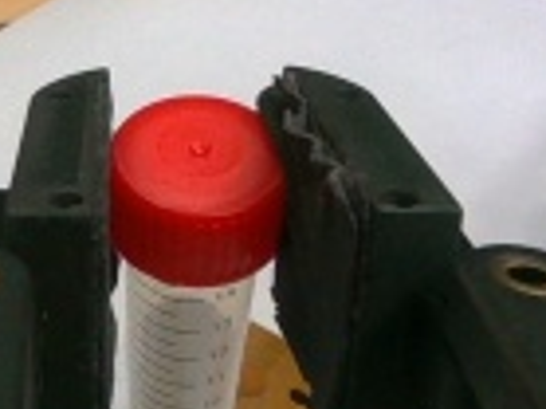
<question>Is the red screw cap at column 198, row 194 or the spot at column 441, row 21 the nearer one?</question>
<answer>The red screw cap at column 198, row 194.</answer>
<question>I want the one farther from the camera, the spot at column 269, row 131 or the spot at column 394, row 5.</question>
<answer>The spot at column 394, row 5.</answer>
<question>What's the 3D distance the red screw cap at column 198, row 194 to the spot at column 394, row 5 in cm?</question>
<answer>47.5 centimeters.</answer>
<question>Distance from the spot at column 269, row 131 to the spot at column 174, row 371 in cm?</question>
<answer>3.3 centimeters.</answer>
